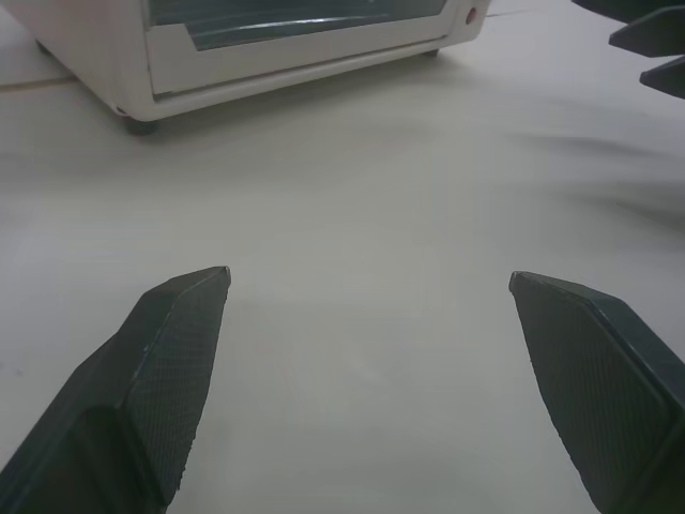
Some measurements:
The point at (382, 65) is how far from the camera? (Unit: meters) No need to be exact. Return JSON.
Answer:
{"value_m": 0.31}
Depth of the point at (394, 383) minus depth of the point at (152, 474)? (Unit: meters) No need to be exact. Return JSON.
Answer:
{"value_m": 0.06}
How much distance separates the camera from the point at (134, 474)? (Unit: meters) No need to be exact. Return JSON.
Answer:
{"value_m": 0.06}
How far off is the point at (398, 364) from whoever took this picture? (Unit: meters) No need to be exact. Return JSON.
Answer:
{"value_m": 0.13}
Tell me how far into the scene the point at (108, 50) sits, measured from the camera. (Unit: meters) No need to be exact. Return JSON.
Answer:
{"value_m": 0.17}
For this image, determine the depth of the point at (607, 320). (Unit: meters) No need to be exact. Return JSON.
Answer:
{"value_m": 0.07}
